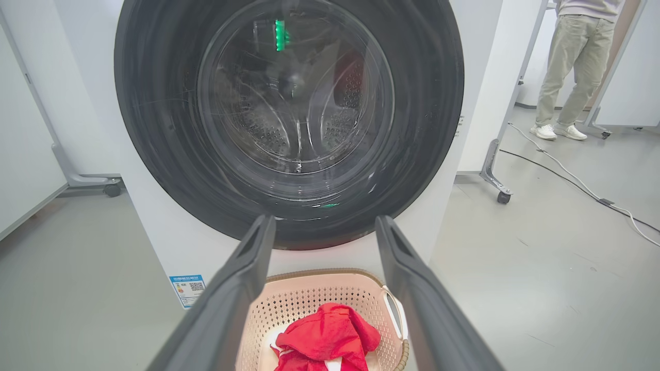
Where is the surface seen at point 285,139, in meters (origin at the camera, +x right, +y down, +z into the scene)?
(-0.076, -0.070, 0.430)

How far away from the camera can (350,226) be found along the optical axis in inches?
17.23

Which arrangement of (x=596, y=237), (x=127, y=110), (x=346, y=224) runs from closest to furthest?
(x=127, y=110), (x=346, y=224), (x=596, y=237)

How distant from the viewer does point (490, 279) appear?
684 millimetres

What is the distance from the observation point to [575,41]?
1450 millimetres

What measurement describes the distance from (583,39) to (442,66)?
6.315ft

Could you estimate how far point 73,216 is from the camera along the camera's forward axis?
86.6 cm

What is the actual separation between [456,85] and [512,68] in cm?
82.8

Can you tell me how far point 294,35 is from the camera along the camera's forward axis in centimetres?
34.5

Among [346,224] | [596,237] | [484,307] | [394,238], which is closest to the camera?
[394,238]

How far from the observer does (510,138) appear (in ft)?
5.911

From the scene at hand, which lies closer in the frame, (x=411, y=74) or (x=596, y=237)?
(x=411, y=74)

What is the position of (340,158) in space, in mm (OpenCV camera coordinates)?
(17, -40, 452)

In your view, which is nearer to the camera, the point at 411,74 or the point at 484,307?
the point at 411,74

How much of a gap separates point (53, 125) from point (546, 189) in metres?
2.056

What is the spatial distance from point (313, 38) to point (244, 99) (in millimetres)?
136

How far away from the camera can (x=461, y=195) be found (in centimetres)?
108.9

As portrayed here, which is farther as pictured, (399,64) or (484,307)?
(484,307)

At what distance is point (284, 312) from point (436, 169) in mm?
408

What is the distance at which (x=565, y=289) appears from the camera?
65.8cm

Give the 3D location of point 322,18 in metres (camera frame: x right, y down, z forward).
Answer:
(-0.012, -0.217, 0.331)

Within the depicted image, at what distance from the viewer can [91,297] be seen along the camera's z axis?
1.926 feet

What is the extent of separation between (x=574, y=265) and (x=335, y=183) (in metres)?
0.819
